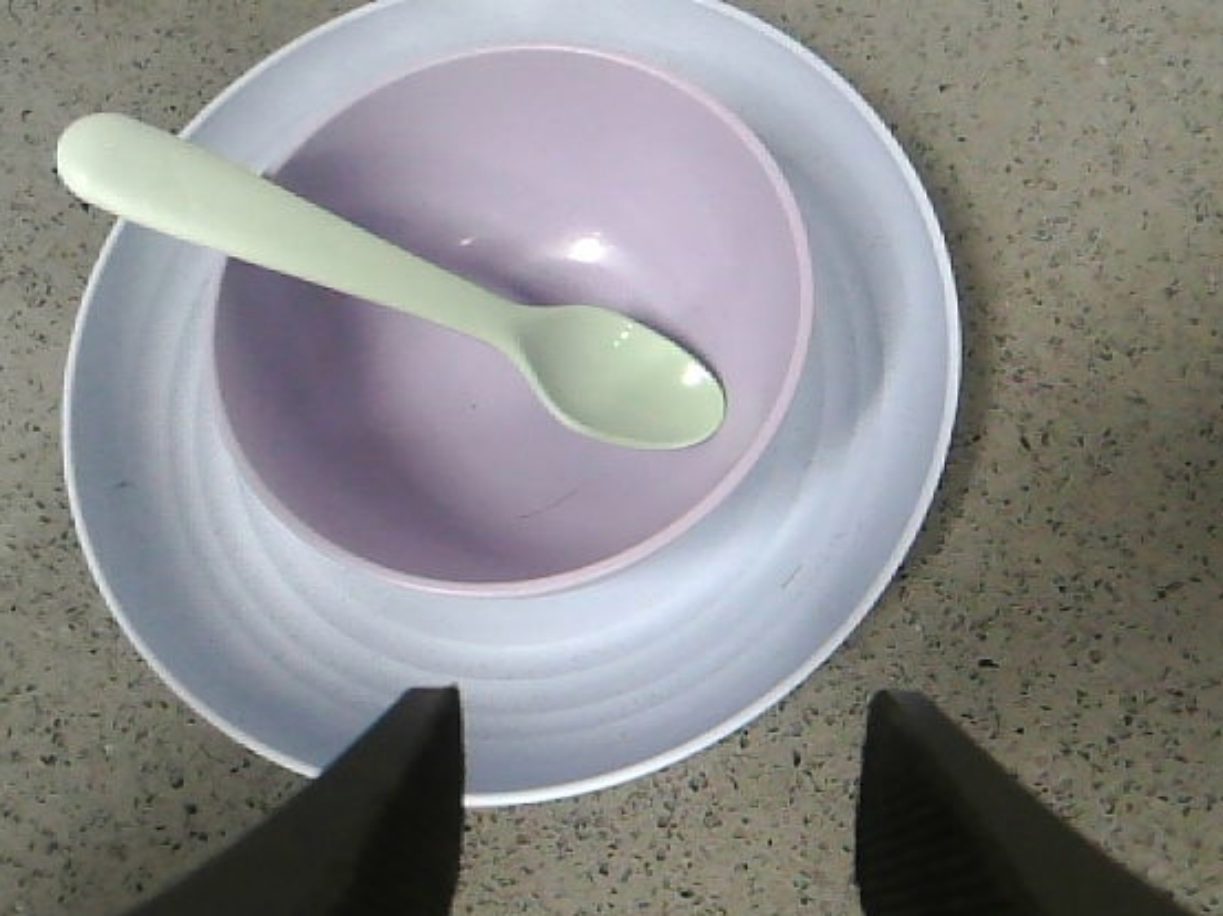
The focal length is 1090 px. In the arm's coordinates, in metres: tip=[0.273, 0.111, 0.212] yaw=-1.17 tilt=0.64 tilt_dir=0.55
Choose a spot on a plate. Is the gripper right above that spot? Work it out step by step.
Plate: at (593, 684)
Where the gripper would land: (724, 782)
Offset right in the image ≈ -0.028 m
Offset up in the image ≈ 0.021 m
Image right, in the arm's axes = (cos(yaw), sin(yaw)) = (cos(-1.17), sin(-1.17)) = (0.390, -0.921)
Image up, in the arm's axes = (-sin(yaw), cos(yaw)) = (0.921, 0.390)
Move = offset right × image right + offset up × image up = -0.028 × (0.390, -0.921) + 0.021 × (0.921, 0.390) = (0.008, 0.034) m
Goal = tip + move = (0.273, 0.111) + (0.008, 0.034) = (0.281, 0.145) m
Length of the move = √(0.008² + 0.034²) = 0.035 m
Lined up (within 0.02 m)? 0.035 ≥ 0.02, so no
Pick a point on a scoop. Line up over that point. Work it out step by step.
Scoop: at (622, 386)
Where the gripper would land: (724, 782)
Offset right in the image ≈ -0.025 m
Offset up in the image ≈ 0.095 m
Image right, in the arm's axes = (cos(yaw), sin(yaw)) = (cos(-1.17), sin(-1.17)) = (0.390, -0.921)
Image up, in the arm's axes = (-sin(yaw), cos(yaw)) = (0.921, 0.390)
Move = offset right × image right + offset up × image up = -0.025 × (0.390, -0.921) + 0.095 × (0.921, 0.390) = (0.078, 0.060) m
Goal = tip + move = (0.273, 0.111) + (0.078, 0.060) = (0.351, 0.171) m
Length of the move = √(0.078² + 0.060²) = 0.098 m
Lined up before the move (within 0.02 m)? 0.098 ≥ 0.02, so no
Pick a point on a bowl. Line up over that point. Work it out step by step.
Bowl: at (560, 175)
Where the gripper would land: (724, 782)
Offset right in the image ≈ -0.043 m
Offset up in the image ≈ 0.153 m
Image right, in the arm's axes = (cos(yaw), sin(yaw)) = (cos(-1.17), sin(-1.17)) = (0.390, -0.921)
Image up, in the arm's axes = (-sin(yaw), cos(yaw)) = (0.921, 0.390)
Move = offset right × image right + offset up × image up = -0.043 × (0.390, -0.921) + 0.153 × (0.921, 0.390) = (0.124, 0.099) m
Goal = tip + move = (0.273, 0.111) + (0.124, 0.099) = (0.397, 0.210) m
Length of the move = √(0.124² + 0.099²) = 0.159 m
Lined up before the move (within 0.02 m)? 0.159 ≥ 0.02, so no
